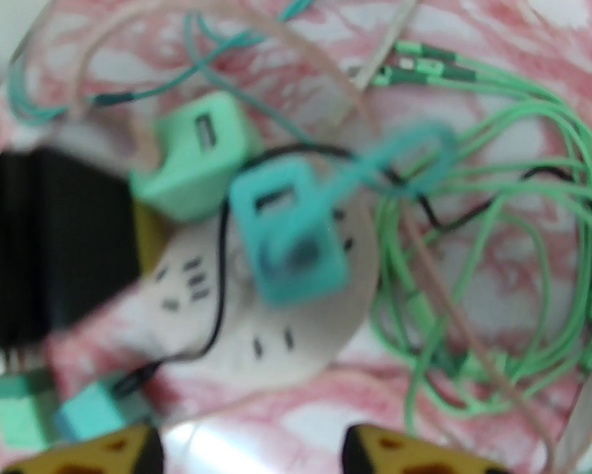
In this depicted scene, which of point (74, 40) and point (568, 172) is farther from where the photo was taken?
point (74, 40)

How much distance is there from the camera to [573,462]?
0.441 feet

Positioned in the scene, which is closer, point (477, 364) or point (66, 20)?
point (477, 364)

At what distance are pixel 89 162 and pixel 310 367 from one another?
10.8 centimetres

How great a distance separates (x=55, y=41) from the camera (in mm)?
235

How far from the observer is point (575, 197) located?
0.564ft

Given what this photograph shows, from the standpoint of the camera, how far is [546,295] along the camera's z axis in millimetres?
170

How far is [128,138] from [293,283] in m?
0.064

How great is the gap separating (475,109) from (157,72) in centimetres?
17.0

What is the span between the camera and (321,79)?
0.657ft

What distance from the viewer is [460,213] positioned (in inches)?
7.21

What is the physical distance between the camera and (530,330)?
0.171 meters

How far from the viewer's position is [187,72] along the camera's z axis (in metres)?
0.213

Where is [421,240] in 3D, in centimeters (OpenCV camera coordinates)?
(5.6, 0.1, 18.3)

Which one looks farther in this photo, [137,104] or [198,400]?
[137,104]

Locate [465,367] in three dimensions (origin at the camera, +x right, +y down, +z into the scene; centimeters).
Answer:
(7.4, 5.5, 16.5)

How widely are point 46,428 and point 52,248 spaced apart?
5.53 inches

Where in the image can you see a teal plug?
(291,239)
